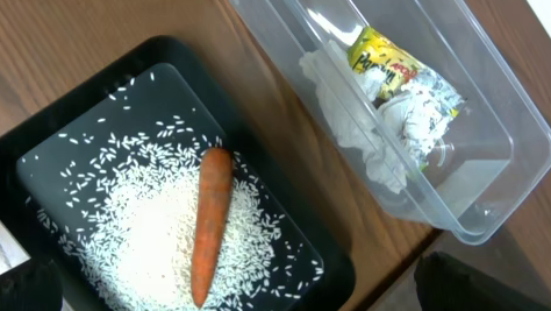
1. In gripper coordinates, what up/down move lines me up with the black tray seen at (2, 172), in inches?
Down: 3 in
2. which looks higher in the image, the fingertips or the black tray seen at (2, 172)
The black tray seen at (2, 172)
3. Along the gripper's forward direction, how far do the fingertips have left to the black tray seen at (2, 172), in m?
0.18 m
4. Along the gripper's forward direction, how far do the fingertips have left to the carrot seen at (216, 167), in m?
0.20 m
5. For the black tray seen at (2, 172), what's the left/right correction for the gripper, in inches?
Left: 7 in
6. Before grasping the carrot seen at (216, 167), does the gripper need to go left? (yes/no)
Yes
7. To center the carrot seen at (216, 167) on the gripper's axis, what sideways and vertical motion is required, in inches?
Left: 1 in and down: 3 in
